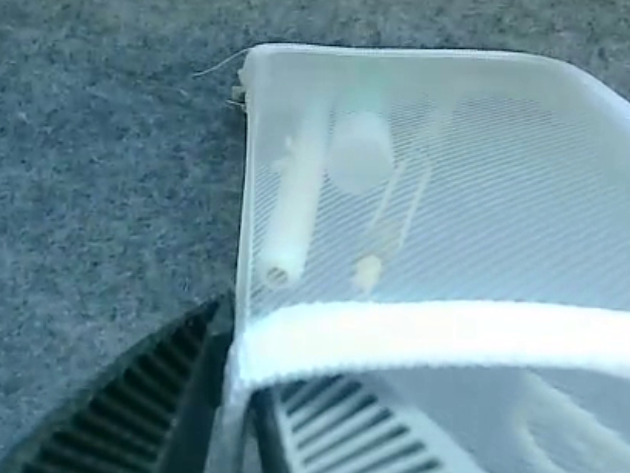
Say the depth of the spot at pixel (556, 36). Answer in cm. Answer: The camera is separated from the spot at pixel (556, 36) by 29.7 centimeters.
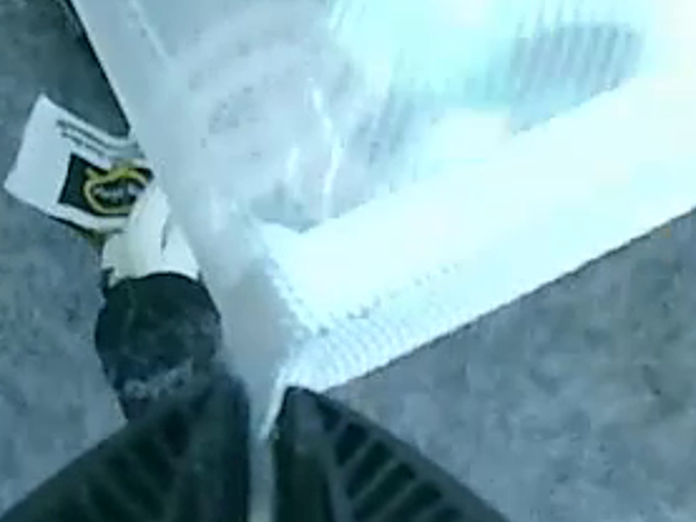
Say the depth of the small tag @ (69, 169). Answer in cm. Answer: The camera is separated from the small tag @ (69, 169) by 23.5 centimeters.
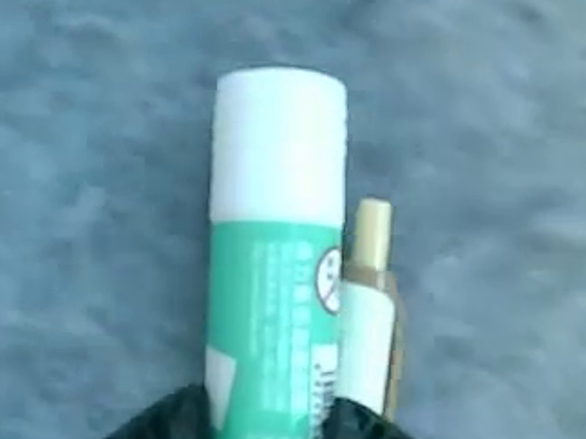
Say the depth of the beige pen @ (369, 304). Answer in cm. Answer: The camera is separated from the beige pen @ (369, 304) by 13.3 centimeters.
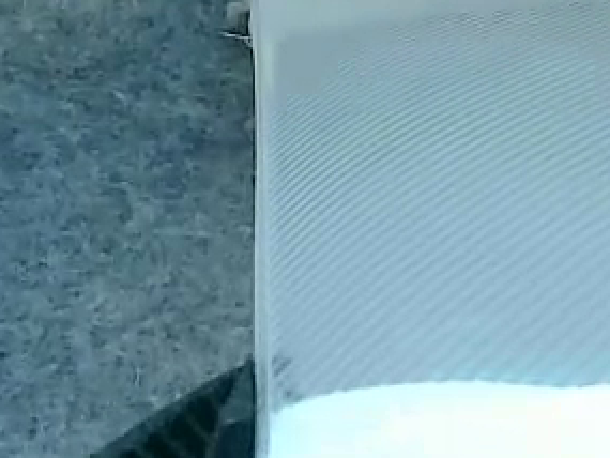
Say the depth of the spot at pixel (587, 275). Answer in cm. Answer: The camera is separated from the spot at pixel (587, 275) by 24.2 centimeters.
